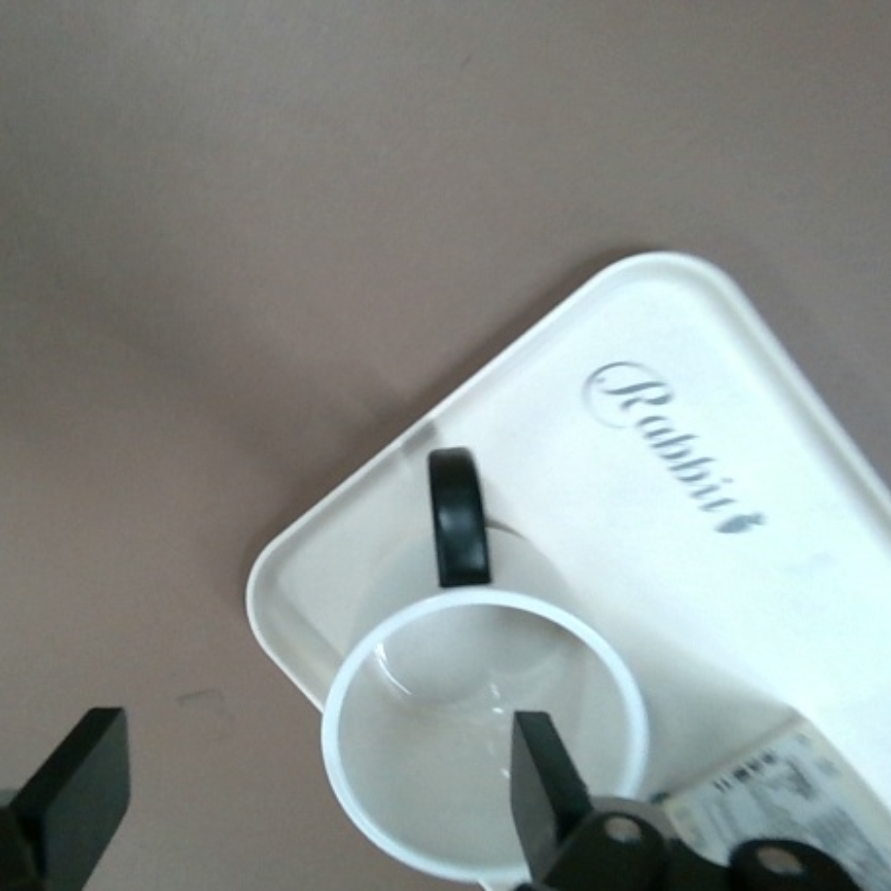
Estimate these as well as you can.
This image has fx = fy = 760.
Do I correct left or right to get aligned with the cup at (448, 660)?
Confirmed: right.
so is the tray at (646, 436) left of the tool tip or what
no
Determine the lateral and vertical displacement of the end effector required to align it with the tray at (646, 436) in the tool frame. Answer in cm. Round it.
Move the gripper 12 cm right and 7 cm up.
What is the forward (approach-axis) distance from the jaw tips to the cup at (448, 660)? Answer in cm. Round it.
Close to 14 cm.
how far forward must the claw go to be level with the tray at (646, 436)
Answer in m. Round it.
Roughly 0.12 m.
